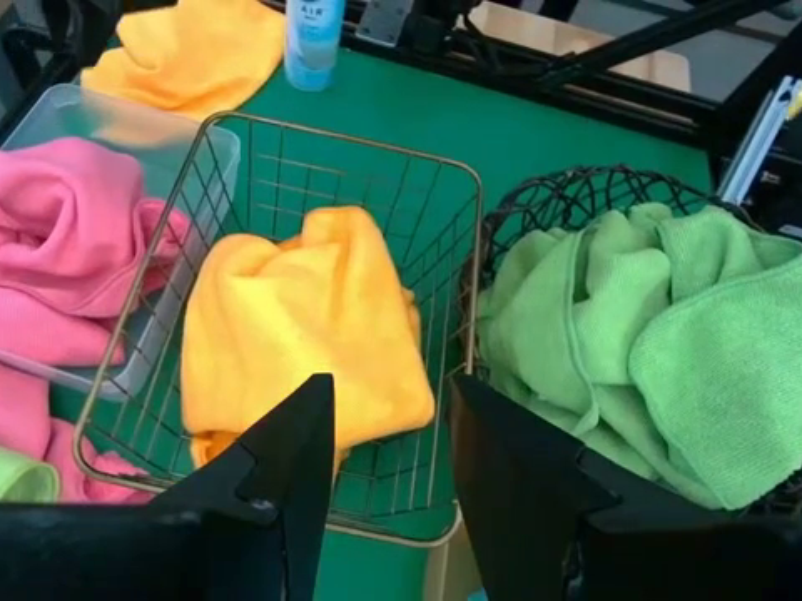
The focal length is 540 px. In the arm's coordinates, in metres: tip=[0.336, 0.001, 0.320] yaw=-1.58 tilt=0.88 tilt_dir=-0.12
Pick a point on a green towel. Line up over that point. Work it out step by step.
Green towel: pixel (667, 326)
Spot straight below the gripper: (279, 558)
Error right in the picture ≈ 0.223 m
Error up in the picture ≈ 0.117 m
Picture right, in the arm's axes = (cos(yaw), sin(yaw)) = (cos(-1.58), sin(-1.58)) = (-0.009, -1.000)
Picture up, in the arm's axes = (-sin(yaw), cos(yaw)) = (1.000, -0.009)
Move = error right × picture right + error up × picture up = 0.223 × (-0.009, -1.000) + 0.117 × (1.000, -0.009) = (0.115, -0.224) m
Target = tip + move = (0.336, 0.001) + (0.115, -0.224) = (0.451, -0.223) m
Distance to move = √(0.115² + (-0.224)²) = 0.252 m
Lined up before the move (within 0.02 m)? 0.252 ≥ 0.02, so no
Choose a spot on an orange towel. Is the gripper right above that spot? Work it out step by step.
Orange towel: pixel (299, 306)
Spot straight below the gripper: (279, 558)
Error right in the picture ≈ 0.001 m
Error up in the picture ≈ 0.147 m
Picture right, in the arm's axes = (cos(yaw), sin(yaw)) = (cos(-1.58), sin(-1.58)) = (-0.009, -1.000)
Picture up, in the arm's axes = (-sin(yaw), cos(yaw)) = (1.000, -0.009)
Move = error right × picture right + error up × picture up = 0.001 × (-0.009, -1.000) + 0.147 × (1.000, -0.009) = (0.147, -0.002) m
Target = tip + move = (0.336, 0.001) + (0.147, -0.002) = (0.483, -0.001) m
Distance to move = √(0.147² + (-0.002)²) = 0.147 m
Lined up (within 0.02 m)? 0.147 ≥ 0.02, so no
